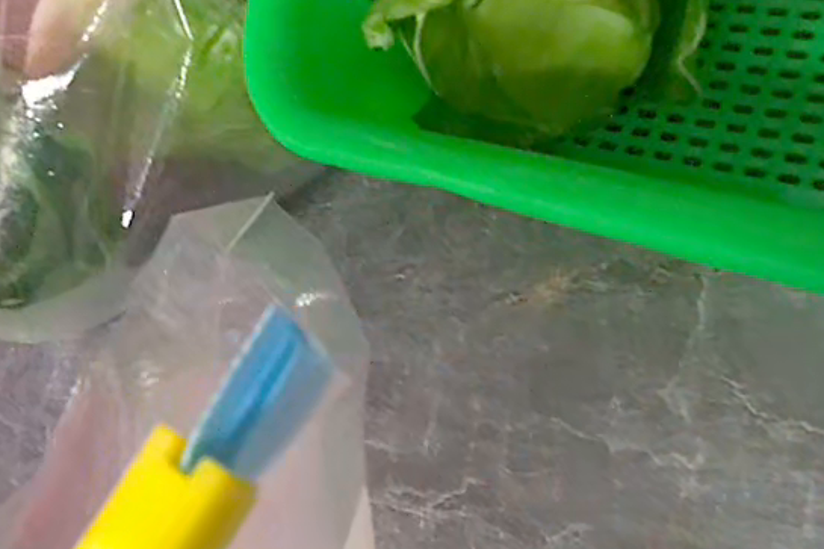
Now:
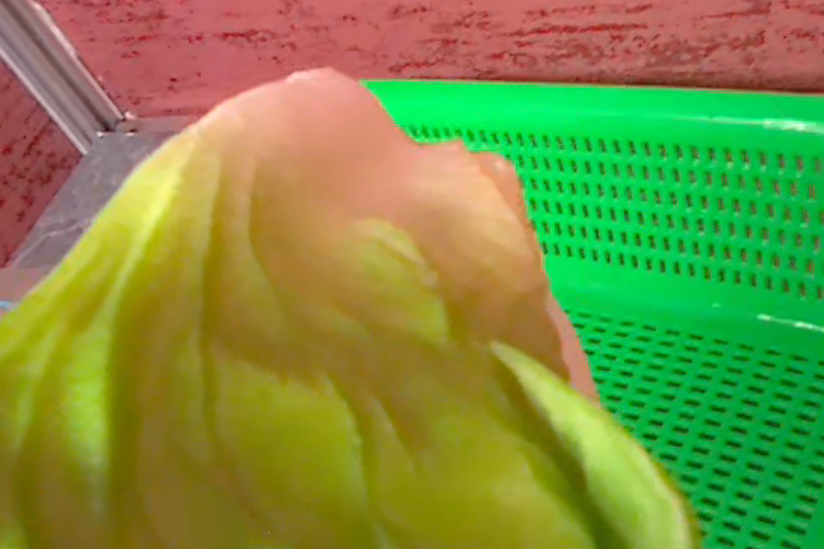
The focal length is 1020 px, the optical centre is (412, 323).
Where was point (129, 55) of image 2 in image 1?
out of view
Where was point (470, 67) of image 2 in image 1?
out of view
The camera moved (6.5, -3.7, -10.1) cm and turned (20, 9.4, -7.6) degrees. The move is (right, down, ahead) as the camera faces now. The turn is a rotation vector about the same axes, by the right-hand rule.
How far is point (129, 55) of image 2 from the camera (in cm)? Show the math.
Match in image 1: out of view, so can't triangulate
Estimated depth: about 81.7 cm
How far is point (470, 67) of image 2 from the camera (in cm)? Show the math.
Match in image 1: out of view, so can't triangulate
Estimated depth: about 65.4 cm
